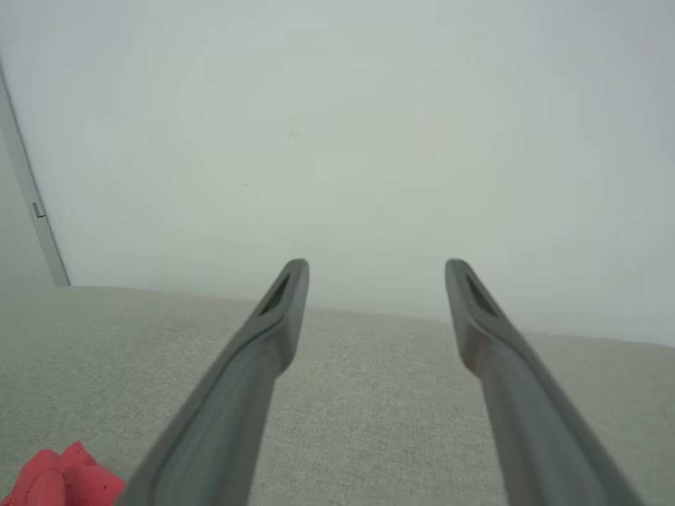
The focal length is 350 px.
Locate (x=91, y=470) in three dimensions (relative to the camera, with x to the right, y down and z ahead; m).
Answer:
(-0.170, 0.151, 0.249)

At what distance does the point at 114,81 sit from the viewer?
70.7cm

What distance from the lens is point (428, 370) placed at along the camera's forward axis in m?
0.363

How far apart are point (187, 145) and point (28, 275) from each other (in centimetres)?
55.1

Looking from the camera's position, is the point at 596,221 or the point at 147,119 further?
the point at 147,119

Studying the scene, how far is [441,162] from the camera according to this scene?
0.555 m

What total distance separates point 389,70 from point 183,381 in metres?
0.513

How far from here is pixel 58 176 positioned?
0.842 m

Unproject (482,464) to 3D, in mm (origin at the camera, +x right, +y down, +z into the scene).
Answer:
(112, 163, 255)

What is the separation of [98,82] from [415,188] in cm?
67.0

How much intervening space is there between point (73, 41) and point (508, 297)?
975 mm

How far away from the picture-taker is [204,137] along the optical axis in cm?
68.3

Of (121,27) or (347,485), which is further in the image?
(121,27)

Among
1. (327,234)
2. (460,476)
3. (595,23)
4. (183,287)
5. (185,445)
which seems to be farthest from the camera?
(183,287)

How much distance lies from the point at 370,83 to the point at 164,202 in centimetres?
49.7

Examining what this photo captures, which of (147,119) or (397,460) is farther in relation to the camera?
(147,119)

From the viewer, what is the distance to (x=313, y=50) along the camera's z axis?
56.5 cm

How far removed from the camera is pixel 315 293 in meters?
0.713

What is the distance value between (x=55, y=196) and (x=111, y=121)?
0.912 feet

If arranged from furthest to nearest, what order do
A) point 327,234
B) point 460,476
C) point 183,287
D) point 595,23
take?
point 183,287 → point 327,234 → point 595,23 → point 460,476

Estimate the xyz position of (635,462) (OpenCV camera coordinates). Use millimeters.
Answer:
(236, 167, 245)

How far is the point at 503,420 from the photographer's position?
66 millimetres

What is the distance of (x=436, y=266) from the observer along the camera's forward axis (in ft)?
2.009
